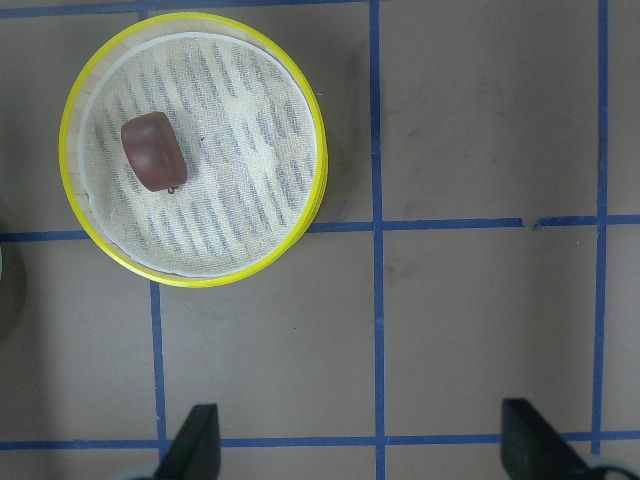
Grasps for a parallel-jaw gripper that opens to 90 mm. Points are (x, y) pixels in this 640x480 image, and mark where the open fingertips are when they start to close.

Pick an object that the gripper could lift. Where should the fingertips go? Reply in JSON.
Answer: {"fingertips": [[127, 165], [191, 141]]}

